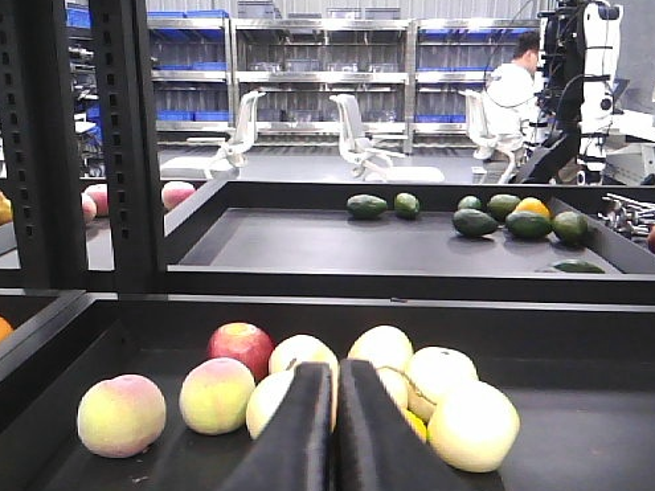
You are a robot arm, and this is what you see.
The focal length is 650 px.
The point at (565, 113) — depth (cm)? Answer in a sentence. I'd say 240.6 cm.
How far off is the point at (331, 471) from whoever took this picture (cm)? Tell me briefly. Approximately 10.2 cm.
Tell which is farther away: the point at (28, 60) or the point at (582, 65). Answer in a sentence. It's the point at (582, 65).
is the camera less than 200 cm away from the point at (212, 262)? Yes
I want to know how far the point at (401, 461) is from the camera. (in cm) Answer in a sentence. The camera is 8.2 cm from the point at (401, 461).
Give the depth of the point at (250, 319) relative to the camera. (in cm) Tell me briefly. Roughly 84.8 cm from the viewpoint.
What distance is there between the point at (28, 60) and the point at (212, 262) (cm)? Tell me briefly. Roughly 47.4 cm in a straight line.
